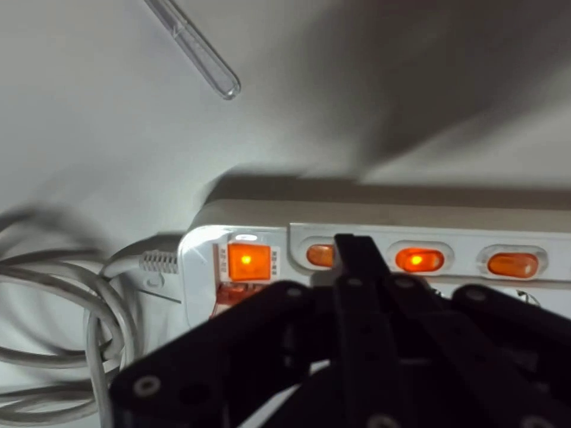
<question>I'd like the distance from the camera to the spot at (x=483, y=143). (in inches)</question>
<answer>8.7 in or so.</answer>
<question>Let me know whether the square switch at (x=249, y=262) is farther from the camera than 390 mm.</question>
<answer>no</answer>
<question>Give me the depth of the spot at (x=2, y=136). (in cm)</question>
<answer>Close to 24.0 cm.</answer>
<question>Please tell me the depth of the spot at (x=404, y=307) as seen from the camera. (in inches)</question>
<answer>4.6 in.</answer>
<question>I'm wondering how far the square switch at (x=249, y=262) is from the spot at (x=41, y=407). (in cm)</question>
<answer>Around 21.8 cm.</answer>
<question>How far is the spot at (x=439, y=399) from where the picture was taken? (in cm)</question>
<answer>The camera is 8.6 cm from the spot at (x=439, y=399).</answer>
